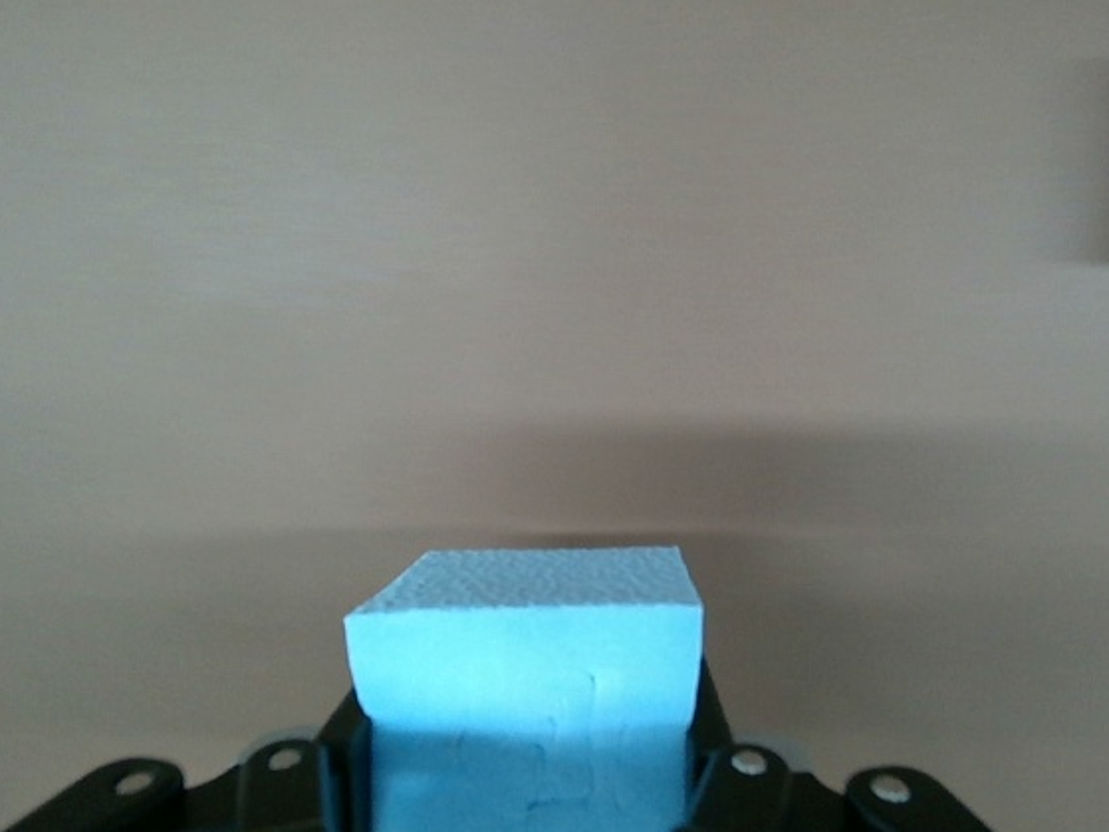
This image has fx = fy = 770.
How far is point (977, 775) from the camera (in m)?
0.26
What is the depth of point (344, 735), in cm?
12.4
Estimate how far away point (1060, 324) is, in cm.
24.4
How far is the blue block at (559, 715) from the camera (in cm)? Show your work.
Real size ≈ 5.4 cm
Opposite edges: (369, 715), (691, 715)
Size in pixels = 691 − 369 = 322 px
Distance from the camera = focal length × real size ÷ size in pixels = 770 × 5.4 ÷ 322 = 12.9 cm
